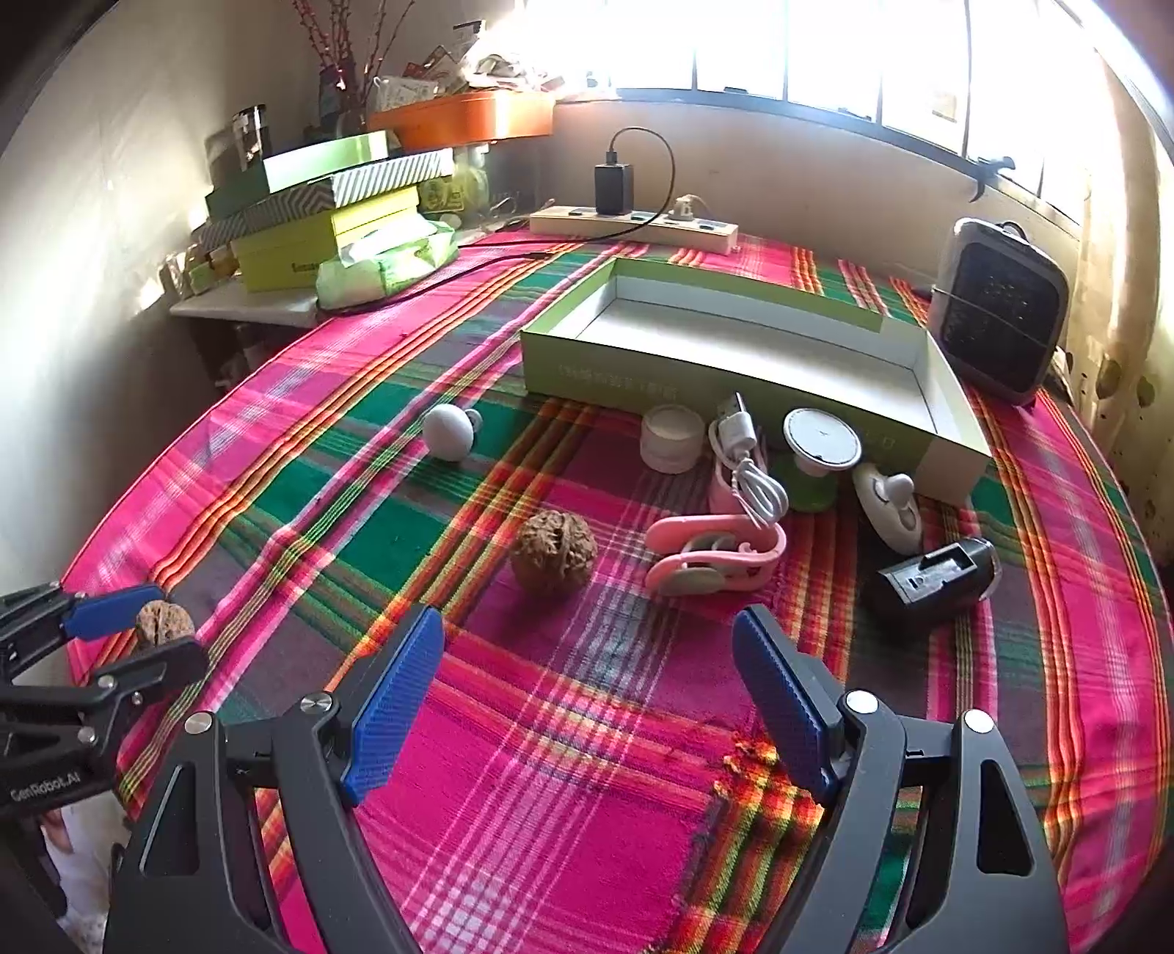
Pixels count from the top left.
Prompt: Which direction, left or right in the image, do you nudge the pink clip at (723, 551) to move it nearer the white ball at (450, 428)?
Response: left

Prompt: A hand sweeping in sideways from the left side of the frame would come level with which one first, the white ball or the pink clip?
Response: the white ball

